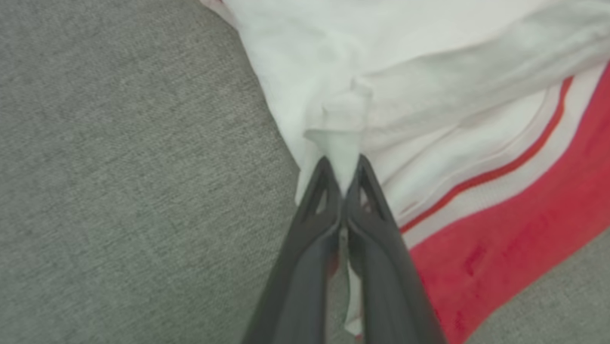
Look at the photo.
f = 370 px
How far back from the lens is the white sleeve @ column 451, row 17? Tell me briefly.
It's 4.6 inches away.

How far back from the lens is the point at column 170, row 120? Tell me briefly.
It's 5.1 inches away.

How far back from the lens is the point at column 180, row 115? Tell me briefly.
It's 5.1 inches away.

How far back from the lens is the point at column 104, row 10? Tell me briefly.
It's 5.2 inches away.

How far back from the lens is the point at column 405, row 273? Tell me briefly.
It's 2.7 inches away.

